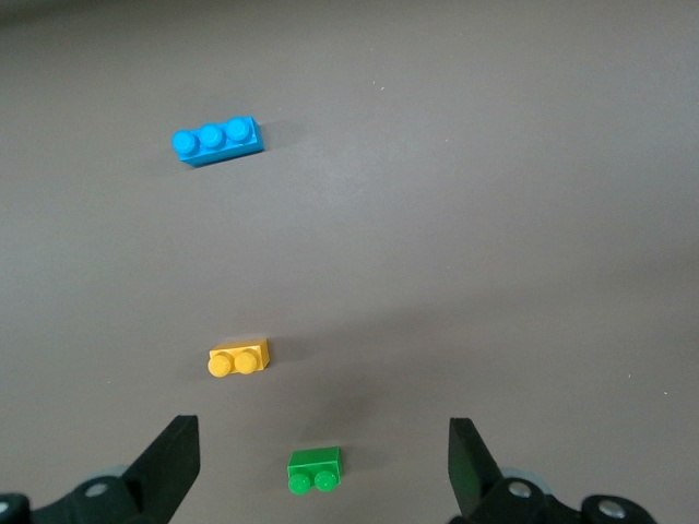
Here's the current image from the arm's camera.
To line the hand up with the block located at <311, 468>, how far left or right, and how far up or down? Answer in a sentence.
Shift 40 millimeters left and 213 millimeters down.
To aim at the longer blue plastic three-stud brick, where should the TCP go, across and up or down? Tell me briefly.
147 millimeters left and 175 millimeters up.
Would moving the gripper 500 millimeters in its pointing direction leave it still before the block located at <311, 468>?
Nope.
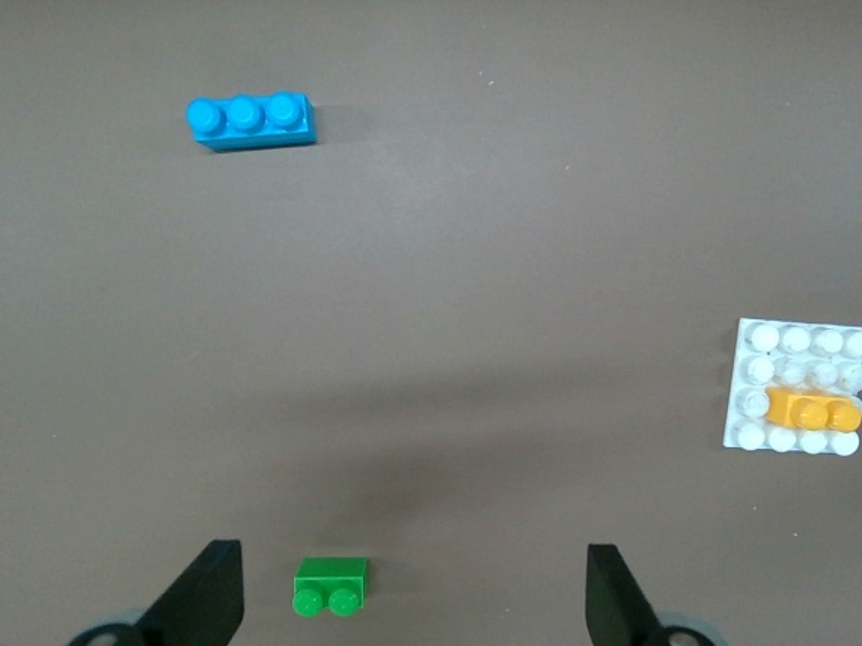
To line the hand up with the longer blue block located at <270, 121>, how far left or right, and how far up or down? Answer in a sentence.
Shift 140 millimeters left and 209 millimeters up.
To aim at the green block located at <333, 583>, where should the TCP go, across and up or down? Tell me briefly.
98 millimeters left and 193 millimeters down.
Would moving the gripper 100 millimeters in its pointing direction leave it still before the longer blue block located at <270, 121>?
Yep.
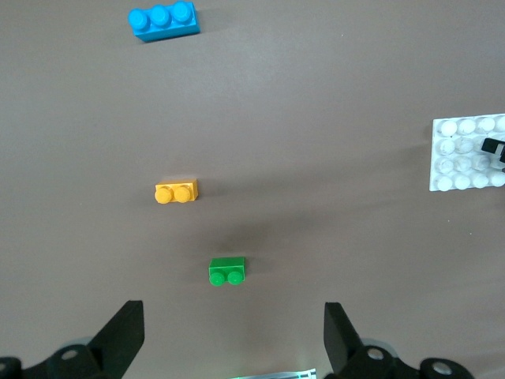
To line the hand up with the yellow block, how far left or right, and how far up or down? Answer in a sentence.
Shift 122 millimeters left and 35 millimeters up.
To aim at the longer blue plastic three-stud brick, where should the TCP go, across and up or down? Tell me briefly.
128 millimeters left and 281 millimeters up.
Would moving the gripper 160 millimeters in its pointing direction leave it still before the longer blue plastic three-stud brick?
Yep.
